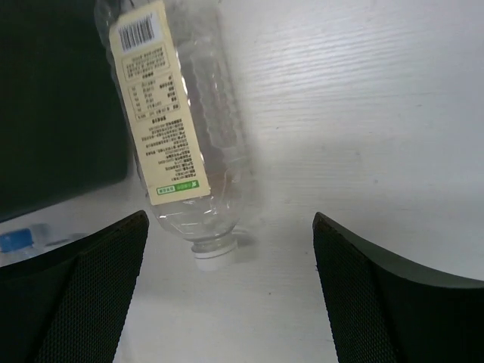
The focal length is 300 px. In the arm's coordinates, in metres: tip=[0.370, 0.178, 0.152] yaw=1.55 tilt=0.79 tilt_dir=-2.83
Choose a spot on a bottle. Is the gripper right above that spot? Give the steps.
Bottle: at (175, 144)
Where the gripper would land: (282, 183)
Error right in the picture ~ -0.064 m
Error up in the picture ~ 0.036 m
Picture right, in the arm's axes = (cos(yaw), sin(yaw)) = (cos(1.55), sin(1.55)) = (0.021, 1.000)
Picture up, in the arm's axes = (-sin(yaw), cos(yaw)) = (-1.000, 0.021)
Move = error right * picture right + error up * picture up = -0.064 * (0.021, 1.000) + 0.036 * (-1.000, 0.021) = (-0.037, -0.063) m
New position = tip + move = (0.370, 0.178) + (-0.037, -0.063) = (0.333, 0.115) m
Distance to move = sqrt((-0.037)**2 + (-0.063)**2) = 0.073 m
Lined up (within 0.02 m)? 0.073 >= 0.02, so no
